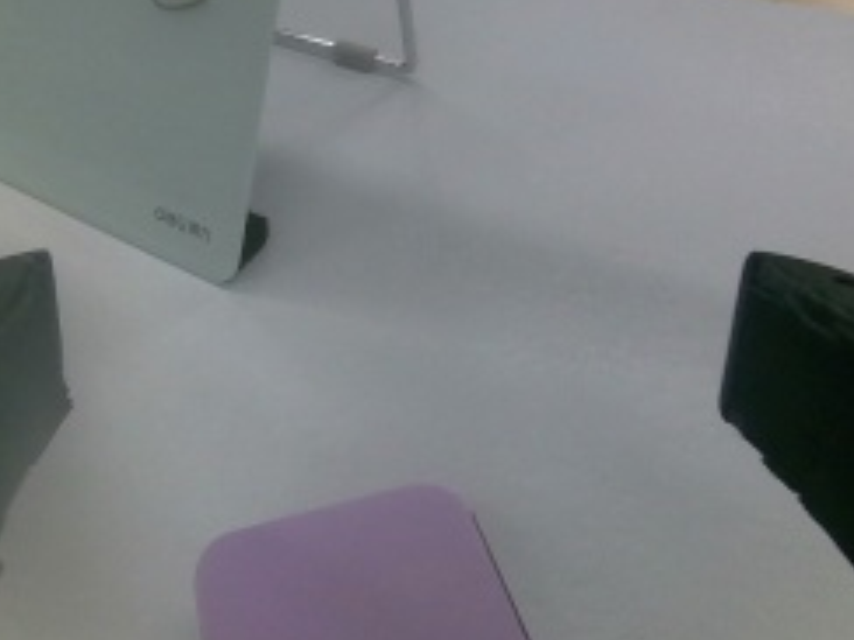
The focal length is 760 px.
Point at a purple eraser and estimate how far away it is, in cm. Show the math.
Location: (365, 575)
Opposite edges: (197, 570), (495, 570)
Size in pixels = 495 - 197 = 298 px
Actual size ≈ 5.2 cm
Depth = focal length · actual size / size in pixels = 760 · 5.2 / 298 = 13.3 cm
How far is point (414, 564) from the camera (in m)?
0.133
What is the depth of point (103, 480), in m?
0.174
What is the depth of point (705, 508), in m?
0.165
